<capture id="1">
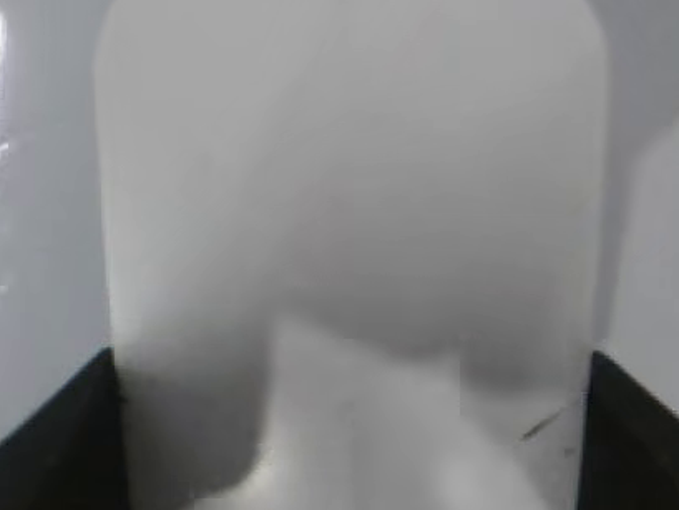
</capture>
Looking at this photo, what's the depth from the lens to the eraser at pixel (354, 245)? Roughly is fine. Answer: About 4 in from the camera.
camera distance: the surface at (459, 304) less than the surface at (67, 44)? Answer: Yes
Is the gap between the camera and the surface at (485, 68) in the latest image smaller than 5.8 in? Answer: Yes
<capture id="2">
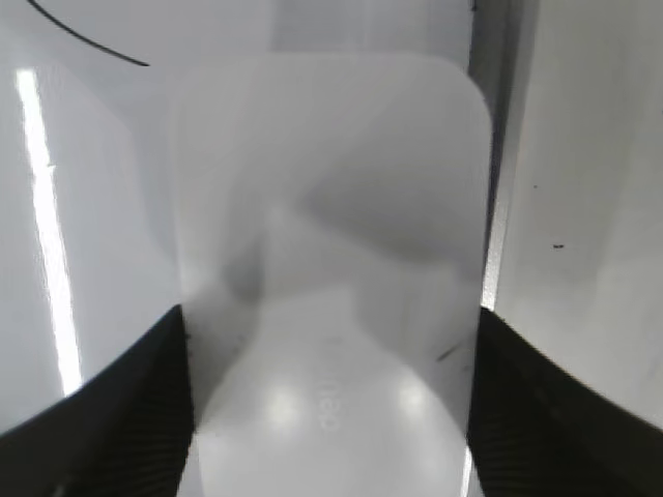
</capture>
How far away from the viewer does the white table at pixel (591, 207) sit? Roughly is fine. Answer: Looks like 7 in.
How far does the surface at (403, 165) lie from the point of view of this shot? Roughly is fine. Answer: It's 4 in away.
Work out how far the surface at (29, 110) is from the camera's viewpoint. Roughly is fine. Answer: It's about 6 in away.
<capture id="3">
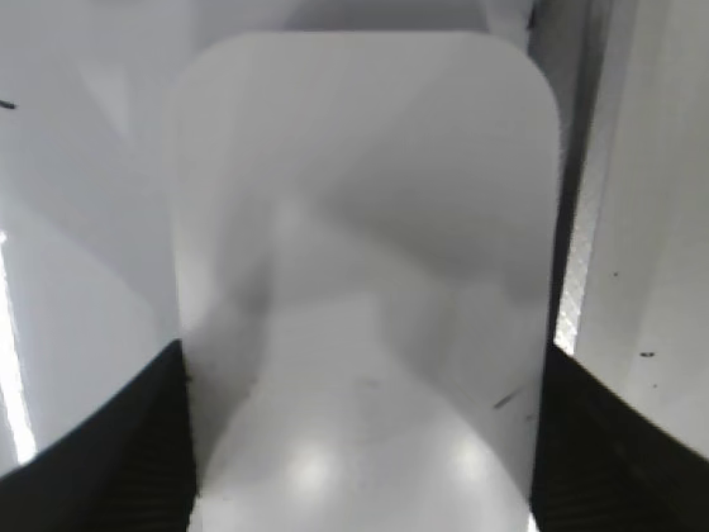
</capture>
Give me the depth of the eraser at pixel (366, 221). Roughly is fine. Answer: 4 in from the camera.
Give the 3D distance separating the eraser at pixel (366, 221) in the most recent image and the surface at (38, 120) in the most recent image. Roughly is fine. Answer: That's roughly 3 in.
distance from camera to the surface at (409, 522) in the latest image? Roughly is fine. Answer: Maybe 5 in.
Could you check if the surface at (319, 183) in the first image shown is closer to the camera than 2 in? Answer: No
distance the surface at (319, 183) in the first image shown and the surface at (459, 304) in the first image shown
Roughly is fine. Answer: roughly 1 in
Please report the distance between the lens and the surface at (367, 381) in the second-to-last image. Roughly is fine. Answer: 4 in.
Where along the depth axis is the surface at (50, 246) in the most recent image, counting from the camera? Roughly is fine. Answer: Its depth is about 5 in.
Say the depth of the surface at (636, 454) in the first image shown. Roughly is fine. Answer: About 3 in.
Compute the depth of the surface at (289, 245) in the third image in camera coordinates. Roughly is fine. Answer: It's roughly 4 in from the lens.
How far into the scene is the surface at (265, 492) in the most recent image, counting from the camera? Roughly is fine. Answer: 4 in, roughly.
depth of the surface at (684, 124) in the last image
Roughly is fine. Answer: It's roughly 5 in from the lens.
